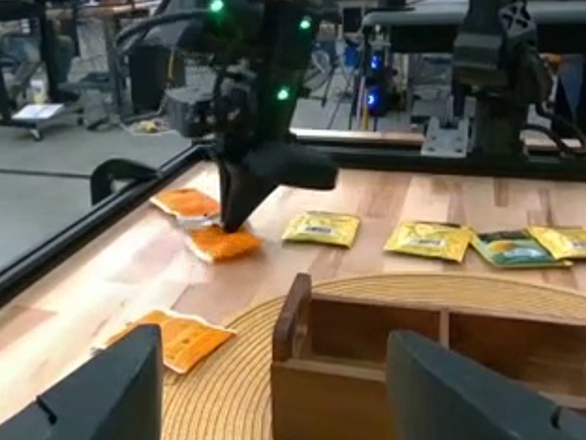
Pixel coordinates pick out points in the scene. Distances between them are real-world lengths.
how far between point (153, 230) and point (449, 202)
Round it.
Answer: 30 cm
I'd like to know the distance between point (419, 224) and point (38, 62). Round it.
Answer: 412 cm
Estimate the camera's range to point (337, 354). Round it.
Answer: 38 cm
